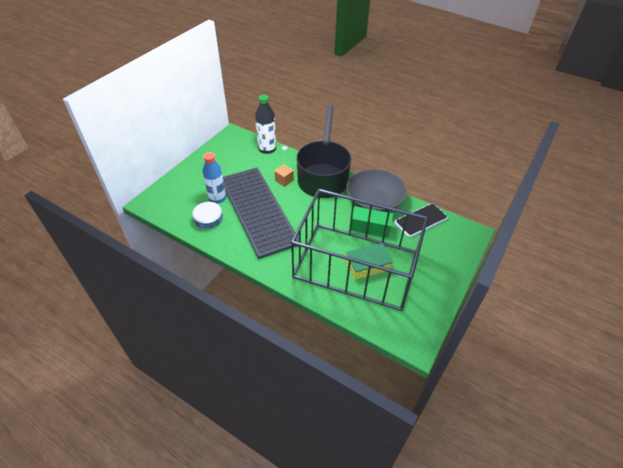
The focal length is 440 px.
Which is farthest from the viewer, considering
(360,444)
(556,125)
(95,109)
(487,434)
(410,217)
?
(487,434)

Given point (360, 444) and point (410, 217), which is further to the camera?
point (410, 217)

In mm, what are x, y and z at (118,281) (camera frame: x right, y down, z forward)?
(-485, 120, 1118)

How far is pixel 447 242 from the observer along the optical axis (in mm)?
1279

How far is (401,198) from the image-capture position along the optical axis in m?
1.351

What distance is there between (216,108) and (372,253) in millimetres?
805

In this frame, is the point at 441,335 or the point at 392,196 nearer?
the point at 441,335

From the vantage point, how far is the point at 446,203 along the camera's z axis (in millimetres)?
2411

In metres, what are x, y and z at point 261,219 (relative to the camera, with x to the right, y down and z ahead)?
(-0.147, -0.042, 1.305)

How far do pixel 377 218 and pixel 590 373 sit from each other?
121.6 centimetres

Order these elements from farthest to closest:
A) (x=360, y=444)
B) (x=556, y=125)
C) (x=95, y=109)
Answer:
(x=95, y=109) → (x=556, y=125) → (x=360, y=444)

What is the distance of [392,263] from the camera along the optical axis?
1184 mm

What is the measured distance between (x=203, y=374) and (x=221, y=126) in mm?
885

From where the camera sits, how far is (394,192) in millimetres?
1393

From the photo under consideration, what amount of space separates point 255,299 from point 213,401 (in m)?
0.628

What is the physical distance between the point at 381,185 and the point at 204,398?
2.966 feet

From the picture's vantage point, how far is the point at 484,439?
5.260ft

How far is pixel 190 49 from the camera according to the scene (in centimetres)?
136.0

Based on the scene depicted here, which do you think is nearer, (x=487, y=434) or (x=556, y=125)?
(x=556, y=125)

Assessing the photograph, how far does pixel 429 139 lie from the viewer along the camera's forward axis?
2790mm

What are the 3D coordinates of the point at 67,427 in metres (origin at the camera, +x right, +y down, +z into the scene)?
(-0.885, 0.701, 1.611)

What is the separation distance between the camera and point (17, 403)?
1.666 metres

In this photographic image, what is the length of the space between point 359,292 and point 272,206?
384 mm
